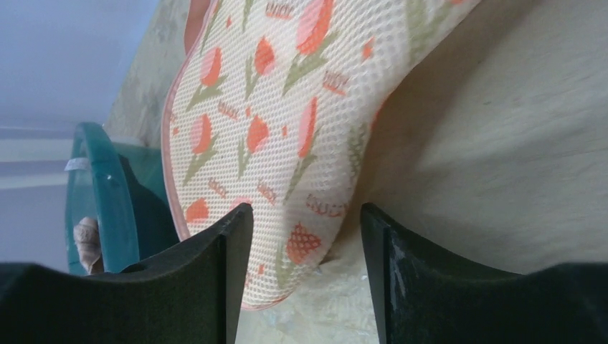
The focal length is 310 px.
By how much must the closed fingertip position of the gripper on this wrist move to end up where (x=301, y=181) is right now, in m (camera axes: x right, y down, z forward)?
(-0.002, -0.013, -0.004)

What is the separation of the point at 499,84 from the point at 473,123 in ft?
0.051

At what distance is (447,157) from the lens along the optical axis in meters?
0.123

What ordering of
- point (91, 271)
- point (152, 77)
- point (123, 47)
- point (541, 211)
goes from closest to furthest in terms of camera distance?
point (541, 211)
point (91, 271)
point (152, 77)
point (123, 47)

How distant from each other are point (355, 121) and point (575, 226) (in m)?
0.078

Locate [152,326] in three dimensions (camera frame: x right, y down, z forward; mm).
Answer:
(-30, 28, 58)

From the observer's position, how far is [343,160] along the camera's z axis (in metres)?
0.128

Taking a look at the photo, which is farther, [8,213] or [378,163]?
[8,213]

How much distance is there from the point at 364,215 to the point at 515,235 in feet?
0.188

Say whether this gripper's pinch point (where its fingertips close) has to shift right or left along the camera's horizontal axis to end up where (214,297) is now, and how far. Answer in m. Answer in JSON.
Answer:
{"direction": "left", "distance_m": 0.026}

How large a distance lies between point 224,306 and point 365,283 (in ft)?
0.270

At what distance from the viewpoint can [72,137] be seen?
0.725 m

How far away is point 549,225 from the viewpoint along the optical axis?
0.100 m

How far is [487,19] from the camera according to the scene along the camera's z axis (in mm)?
110

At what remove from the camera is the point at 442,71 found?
123 millimetres

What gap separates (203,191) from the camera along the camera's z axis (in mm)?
216

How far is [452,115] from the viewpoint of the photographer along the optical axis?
12.1 centimetres

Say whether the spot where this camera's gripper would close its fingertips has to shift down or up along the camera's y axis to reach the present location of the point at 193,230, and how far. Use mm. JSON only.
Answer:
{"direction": "down", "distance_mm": 23}

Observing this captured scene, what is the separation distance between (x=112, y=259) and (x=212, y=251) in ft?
0.641

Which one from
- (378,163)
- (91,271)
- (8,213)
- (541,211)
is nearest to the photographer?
(541,211)

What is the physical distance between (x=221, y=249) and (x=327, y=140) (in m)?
0.062

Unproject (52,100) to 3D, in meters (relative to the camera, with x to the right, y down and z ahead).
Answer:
(-0.495, -0.147, 0.591)

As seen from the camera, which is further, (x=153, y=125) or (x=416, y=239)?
(x=153, y=125)

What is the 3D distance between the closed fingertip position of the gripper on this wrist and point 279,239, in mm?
24

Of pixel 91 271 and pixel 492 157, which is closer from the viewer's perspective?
pixel 492 157

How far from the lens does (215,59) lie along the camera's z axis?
0.200 meters

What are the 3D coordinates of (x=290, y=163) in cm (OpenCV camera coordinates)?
(-1.0, -0.7, 15.2)
